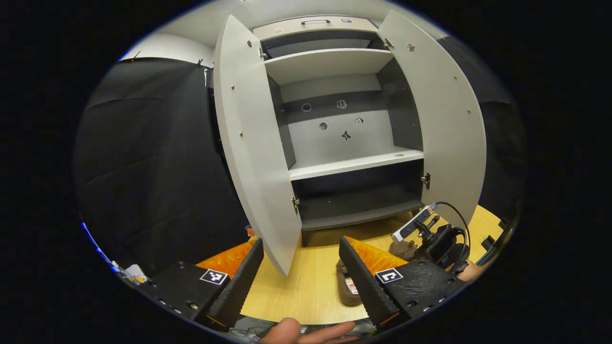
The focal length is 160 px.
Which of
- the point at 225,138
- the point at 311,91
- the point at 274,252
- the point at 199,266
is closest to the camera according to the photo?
the point at 199,266

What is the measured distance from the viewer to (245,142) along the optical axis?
0.24 metres

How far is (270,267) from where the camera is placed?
41.0 centimetres

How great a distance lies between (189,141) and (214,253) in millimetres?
775

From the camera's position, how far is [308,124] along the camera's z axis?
685mm

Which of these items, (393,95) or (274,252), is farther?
(393,95)

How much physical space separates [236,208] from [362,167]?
850 millimetres

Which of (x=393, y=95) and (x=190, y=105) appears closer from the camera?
(x=393, y=95)

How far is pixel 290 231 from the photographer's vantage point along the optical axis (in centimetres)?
35.5

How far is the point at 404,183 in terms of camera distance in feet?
1.85

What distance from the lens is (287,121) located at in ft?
2.25

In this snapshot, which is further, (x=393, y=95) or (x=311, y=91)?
(x=311, y=91)

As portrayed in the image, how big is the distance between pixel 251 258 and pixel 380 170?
0.68 m

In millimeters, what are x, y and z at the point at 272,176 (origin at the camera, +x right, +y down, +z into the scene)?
(-70, 2, 332)

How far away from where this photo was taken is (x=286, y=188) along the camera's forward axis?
16.19 inches

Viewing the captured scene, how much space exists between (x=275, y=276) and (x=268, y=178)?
1.151ft

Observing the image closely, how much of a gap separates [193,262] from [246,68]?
1008 millimetres

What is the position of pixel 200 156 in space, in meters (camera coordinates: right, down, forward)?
(-0.615, -0.126, 0.742)

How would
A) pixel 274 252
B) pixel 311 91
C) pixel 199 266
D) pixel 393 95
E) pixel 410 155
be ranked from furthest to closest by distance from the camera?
pixel 311 91, pixel 393 95, pixel 410 155, pixel 274 252, pixel 199 266

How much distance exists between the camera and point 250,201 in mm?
215

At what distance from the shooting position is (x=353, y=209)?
48.8 cm

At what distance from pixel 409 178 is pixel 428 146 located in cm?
20.5

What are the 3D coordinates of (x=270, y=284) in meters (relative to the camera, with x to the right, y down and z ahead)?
(-0.099, 0.365, 0.330)
